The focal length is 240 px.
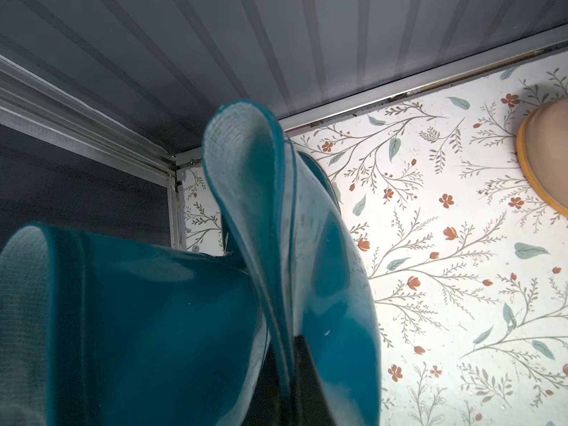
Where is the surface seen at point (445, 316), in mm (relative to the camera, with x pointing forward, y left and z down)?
(286, -195, 117)

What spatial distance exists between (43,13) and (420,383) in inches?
20.41

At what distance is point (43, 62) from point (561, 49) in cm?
60.1

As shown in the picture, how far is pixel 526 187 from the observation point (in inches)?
11.19

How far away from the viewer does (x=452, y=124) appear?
31.6cm

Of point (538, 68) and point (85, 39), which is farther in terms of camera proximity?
point (538, 68)

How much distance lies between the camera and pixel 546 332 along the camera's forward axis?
0.26 meters

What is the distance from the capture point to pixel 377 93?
0.36m

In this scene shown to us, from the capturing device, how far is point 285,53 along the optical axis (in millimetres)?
289

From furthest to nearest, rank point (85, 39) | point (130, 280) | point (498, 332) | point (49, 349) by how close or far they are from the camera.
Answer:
point (498, 332)
point (85, 39)
point (130, 280)
point (49, 349)

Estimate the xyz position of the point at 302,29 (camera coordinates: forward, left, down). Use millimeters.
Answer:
(264, -20, -190)

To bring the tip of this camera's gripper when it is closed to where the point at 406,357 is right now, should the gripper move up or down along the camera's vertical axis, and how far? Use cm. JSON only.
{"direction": "down", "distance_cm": 11.6}

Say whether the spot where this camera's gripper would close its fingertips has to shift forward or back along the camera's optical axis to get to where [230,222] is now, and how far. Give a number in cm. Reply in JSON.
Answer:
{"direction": "back", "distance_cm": 2.2}

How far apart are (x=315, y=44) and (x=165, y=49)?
16.9cm

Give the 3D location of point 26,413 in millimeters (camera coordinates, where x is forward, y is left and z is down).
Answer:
(99, 107, 78)

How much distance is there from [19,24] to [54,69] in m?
0.05

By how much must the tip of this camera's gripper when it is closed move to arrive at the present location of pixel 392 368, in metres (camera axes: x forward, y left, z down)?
(0.198, -0.133, 0.129)

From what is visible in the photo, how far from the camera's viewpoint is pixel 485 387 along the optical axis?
0.27 metres

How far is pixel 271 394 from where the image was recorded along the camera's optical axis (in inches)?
2.58

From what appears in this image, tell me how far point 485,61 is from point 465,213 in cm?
20.1

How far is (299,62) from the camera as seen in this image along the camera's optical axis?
30.5cm

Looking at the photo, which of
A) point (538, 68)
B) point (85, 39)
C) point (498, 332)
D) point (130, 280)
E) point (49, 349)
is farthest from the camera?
point (538, 68)

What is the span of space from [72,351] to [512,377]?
0.40 m

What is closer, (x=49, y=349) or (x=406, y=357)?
(x=49, y=349)

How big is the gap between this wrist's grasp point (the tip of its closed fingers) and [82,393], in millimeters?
91

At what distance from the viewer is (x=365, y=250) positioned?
0.32 metres

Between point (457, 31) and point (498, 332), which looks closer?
point (498, 332)
